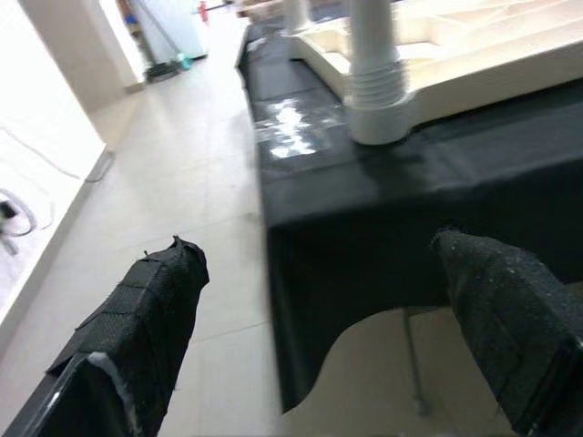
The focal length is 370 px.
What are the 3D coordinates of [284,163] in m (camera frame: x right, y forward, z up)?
(-0.009, 0.315, 0.048)

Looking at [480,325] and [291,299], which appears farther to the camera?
[291,299]

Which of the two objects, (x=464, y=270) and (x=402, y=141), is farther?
(x=402, y=141)

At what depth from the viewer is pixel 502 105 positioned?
31.4cm

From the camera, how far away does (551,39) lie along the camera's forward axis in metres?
0.337

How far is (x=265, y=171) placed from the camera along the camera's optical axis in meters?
0.310

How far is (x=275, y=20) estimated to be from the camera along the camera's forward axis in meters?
0.862

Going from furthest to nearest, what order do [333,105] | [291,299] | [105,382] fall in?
1. [333,105]
2. [291,299]
3. [105,382]

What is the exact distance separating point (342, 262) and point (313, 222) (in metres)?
0.032

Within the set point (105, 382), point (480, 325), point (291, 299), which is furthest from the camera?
point (291, 299)

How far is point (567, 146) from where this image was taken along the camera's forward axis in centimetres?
24.5

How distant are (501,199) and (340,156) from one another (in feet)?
0.412

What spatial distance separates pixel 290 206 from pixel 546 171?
0.543 ft

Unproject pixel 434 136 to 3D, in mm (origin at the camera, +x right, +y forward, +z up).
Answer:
(112, 298, 68)

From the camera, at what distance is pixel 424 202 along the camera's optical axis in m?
0.238

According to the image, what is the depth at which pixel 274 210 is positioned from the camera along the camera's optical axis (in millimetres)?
258

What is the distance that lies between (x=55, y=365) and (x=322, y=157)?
268 mm

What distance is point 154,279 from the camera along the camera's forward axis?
0.255 feet

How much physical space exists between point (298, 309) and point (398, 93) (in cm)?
18.5

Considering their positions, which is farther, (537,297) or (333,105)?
(333,105)

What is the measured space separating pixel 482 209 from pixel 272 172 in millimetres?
158

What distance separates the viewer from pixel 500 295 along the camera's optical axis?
7.5 centimetres

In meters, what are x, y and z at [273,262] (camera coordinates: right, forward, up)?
(-0.014, 0.250, -0.029)
